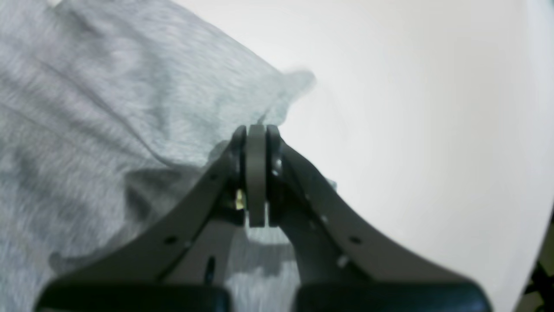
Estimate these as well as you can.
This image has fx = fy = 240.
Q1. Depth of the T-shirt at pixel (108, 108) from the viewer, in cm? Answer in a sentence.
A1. Seen from the camera, the T-shirt at pixel (108, 108) lies at a depth of 15.7 cm.

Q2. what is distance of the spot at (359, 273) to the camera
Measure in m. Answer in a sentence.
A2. Seen from the camera, the spot at (359, 273) lies at a depth of 0.049 m.

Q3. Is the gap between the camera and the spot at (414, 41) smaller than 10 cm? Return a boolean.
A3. false

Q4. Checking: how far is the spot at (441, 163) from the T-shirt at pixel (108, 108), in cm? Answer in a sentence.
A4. The vector from the spot at (441, 163) to the T-shirt at pixel (108, 108) has a length of 31.0 cm.

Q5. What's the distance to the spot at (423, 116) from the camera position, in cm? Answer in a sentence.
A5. Along the camera's viewing axis, the spot at (423, 116) is 24.6 cm out.

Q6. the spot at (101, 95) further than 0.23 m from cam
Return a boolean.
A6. false

